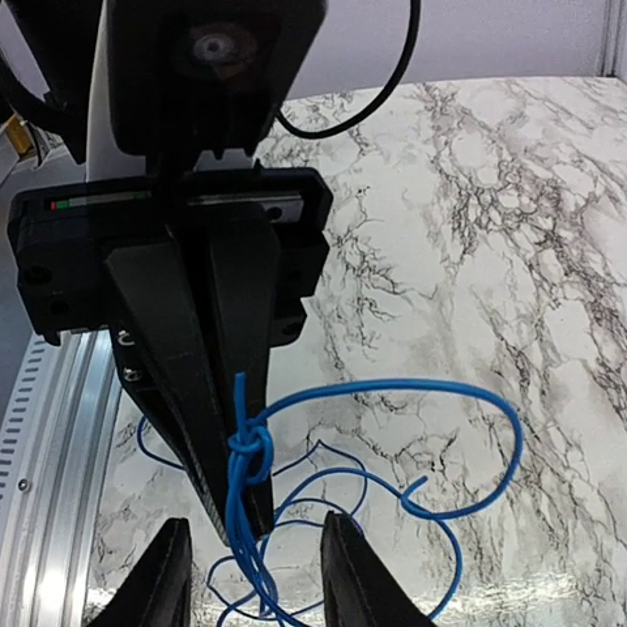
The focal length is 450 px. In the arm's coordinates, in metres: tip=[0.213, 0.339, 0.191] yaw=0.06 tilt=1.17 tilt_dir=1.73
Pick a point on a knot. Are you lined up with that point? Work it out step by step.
Knot: at (251, 443)
Going straight down, the gripper lands at: (260, 540)
Error right in the picture ≈ 0.000 m
Error up in the picture ≈ 0.020 m
Picture right, in the arm's axes = (cos(yaw), sin(yaw)) = (cos(0.06), sin(0.06)) = (0.998, 0.060)
Picture up, in the arm's axes = (-sin(yaw), cos(yaw)) = (-0.060, 0.998)
Move = error right * picture right + error up * picture up = 0.000 * (0.998, 0.060) + 0.020 * (-0.060, 0.998) = (-0.001, 0.020) m
Target = tip + move = (0.213, 0.339) + (-0.001, 0.020) = (0.212, 0.359) m
Distance to move = sqrt((-0.001)^2 + 0.020^2) = 0.02002 m
Lined up (within 0.02 m)? 0.02002 >= 0.02, so no
